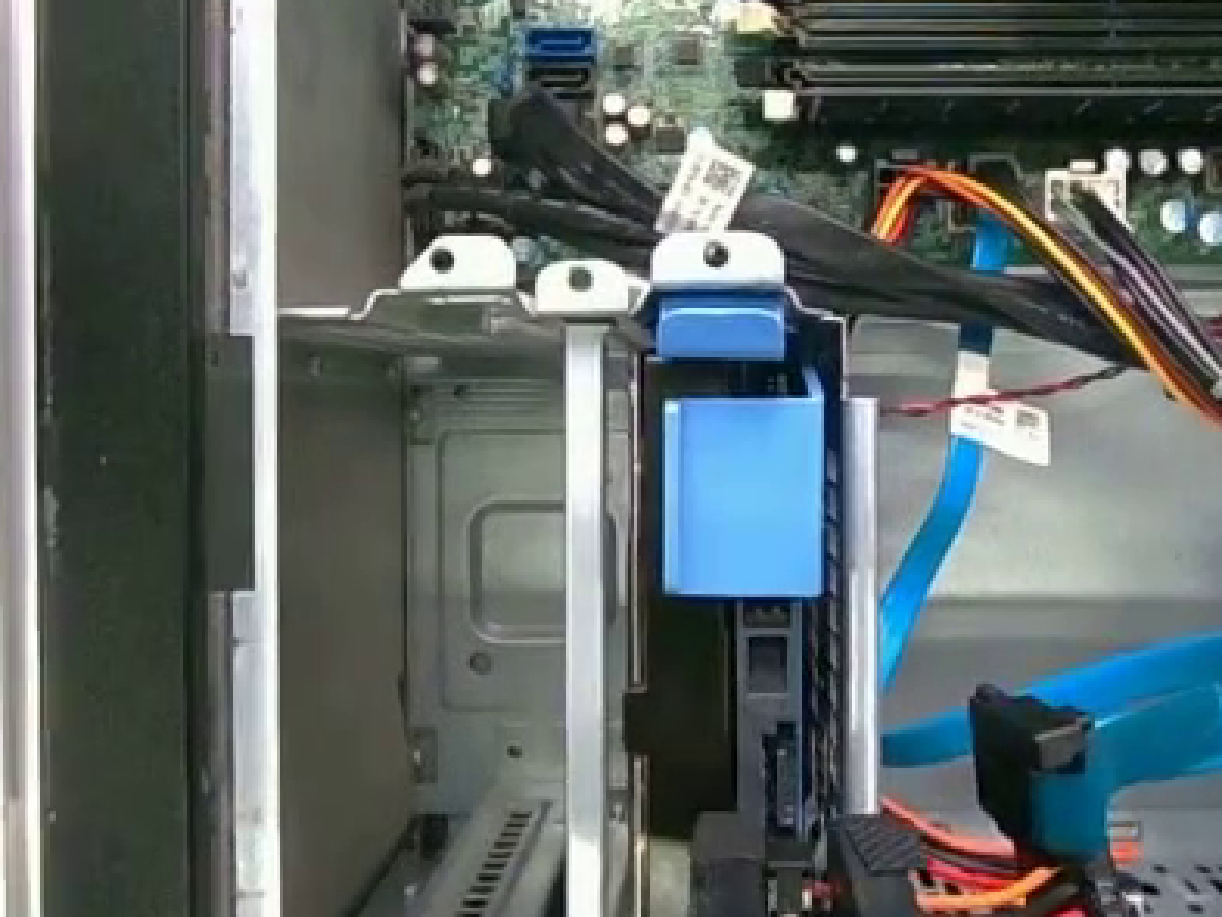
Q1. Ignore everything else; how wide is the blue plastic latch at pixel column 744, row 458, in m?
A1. 0.021 meters

